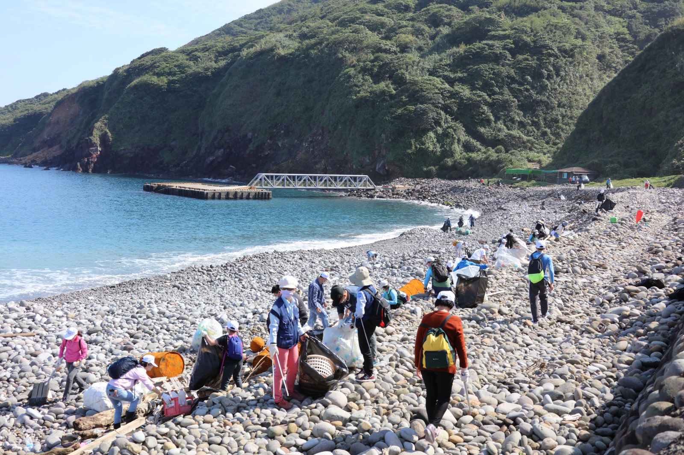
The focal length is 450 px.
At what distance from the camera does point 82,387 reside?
7996 millimetres

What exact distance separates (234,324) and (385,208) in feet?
128

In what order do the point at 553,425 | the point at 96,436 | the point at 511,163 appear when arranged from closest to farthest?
the point at 553,425 → the point at 96,436 → the point at 511,163

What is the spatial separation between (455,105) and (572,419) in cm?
6964

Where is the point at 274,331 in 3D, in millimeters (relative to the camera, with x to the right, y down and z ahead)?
(-852, 1307, 5648)

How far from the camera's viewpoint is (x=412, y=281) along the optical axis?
1175cm

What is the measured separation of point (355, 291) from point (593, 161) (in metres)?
52.1

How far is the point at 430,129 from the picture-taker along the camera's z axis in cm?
6725

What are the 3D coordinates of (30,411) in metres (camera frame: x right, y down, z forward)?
(-4.92, 2.91, 7.09)

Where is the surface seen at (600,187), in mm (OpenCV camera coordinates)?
(22297, -3467, 38750)

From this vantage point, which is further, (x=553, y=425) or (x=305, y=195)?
(x=305, y=195)

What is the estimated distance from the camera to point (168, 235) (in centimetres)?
2911

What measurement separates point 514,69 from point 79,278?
73.7 metres

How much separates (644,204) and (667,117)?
32.7 meters

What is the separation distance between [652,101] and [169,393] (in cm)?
6212

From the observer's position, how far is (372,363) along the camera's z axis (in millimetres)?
6250

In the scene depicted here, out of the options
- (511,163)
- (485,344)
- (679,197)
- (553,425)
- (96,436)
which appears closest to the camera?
(553,425)

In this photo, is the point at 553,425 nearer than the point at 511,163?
Yes

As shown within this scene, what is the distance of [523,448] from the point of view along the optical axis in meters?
4.49

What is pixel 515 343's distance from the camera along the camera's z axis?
25.7ft

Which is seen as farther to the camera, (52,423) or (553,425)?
(52,423)

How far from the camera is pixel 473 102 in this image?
2751 inches

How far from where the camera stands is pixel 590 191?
3559cm
